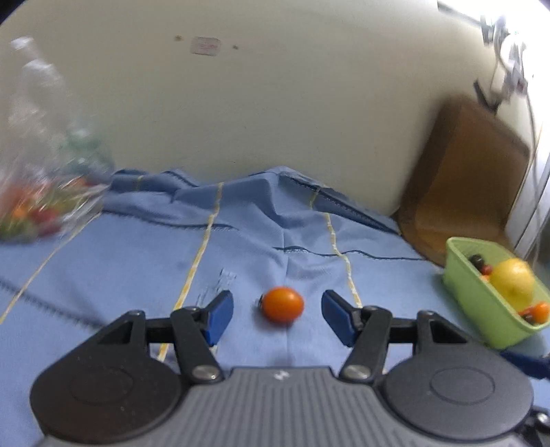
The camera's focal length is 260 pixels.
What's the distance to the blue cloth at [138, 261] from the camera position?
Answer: Roughly 21.3 cm.
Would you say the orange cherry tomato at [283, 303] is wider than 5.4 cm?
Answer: No
